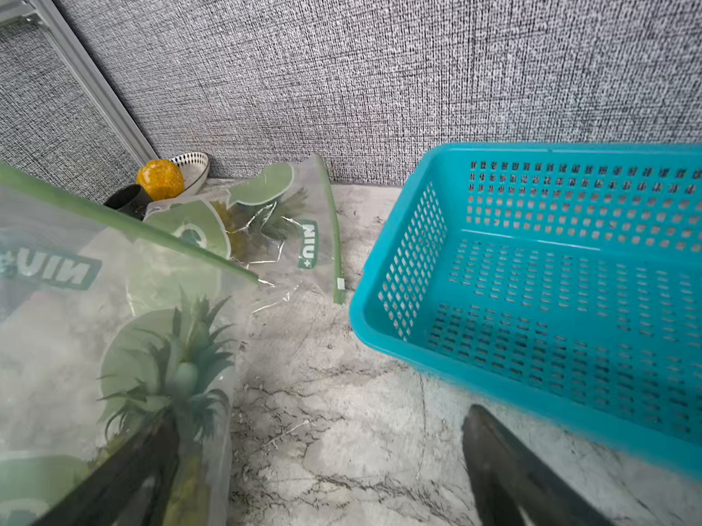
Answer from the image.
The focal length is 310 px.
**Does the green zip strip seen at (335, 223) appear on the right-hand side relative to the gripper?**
Yes.

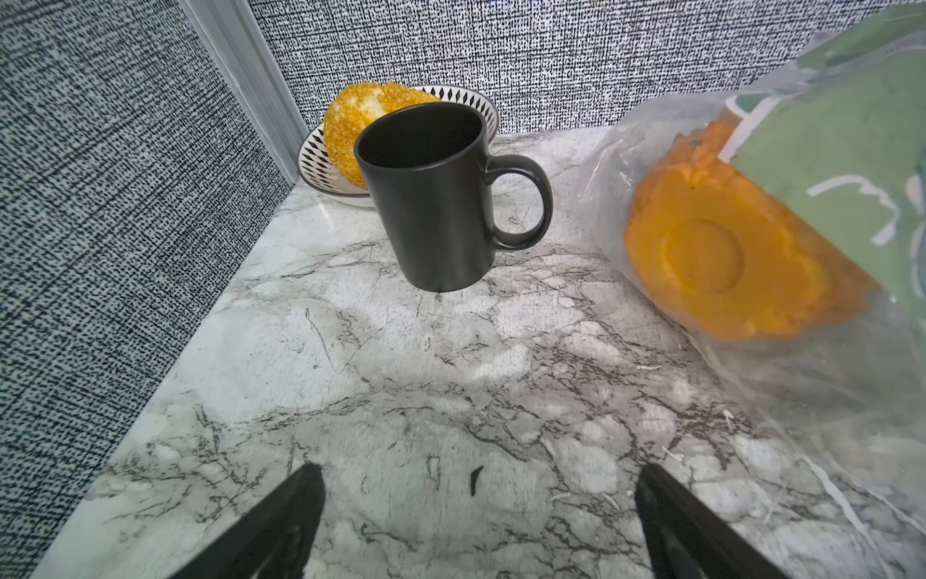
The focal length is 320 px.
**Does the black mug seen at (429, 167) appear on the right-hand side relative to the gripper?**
No.

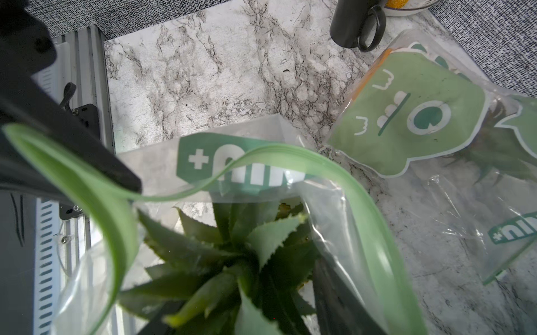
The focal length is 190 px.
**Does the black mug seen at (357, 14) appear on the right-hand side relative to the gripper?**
Yes.

